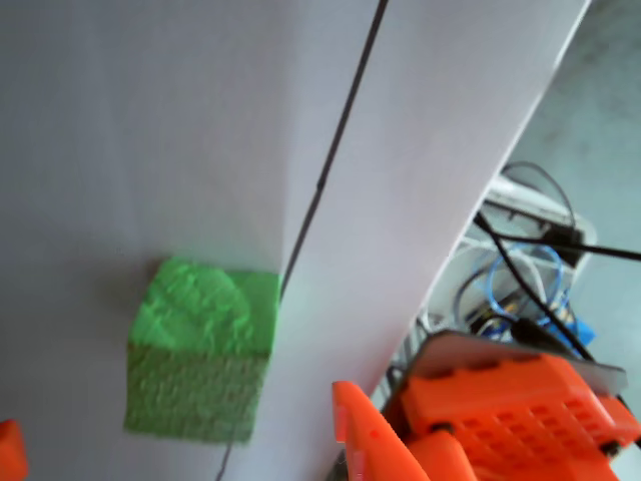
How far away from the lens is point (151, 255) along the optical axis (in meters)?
0.125

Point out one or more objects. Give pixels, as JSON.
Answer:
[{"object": "cube", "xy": [201, 351]}]

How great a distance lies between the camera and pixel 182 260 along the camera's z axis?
127mm

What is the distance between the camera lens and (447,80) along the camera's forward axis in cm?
10.7
